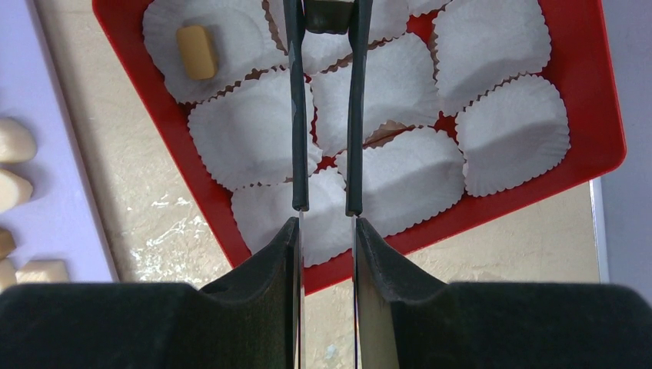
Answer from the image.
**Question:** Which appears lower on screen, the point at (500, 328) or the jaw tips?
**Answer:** The point at (500, 328).

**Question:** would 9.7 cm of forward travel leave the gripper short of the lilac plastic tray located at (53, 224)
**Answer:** No.

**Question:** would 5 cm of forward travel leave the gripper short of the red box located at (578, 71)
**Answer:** Yes.

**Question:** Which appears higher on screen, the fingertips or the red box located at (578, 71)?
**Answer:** The red box located at (578, 71).

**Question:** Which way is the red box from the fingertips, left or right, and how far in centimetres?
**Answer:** Right 15.7 cm.

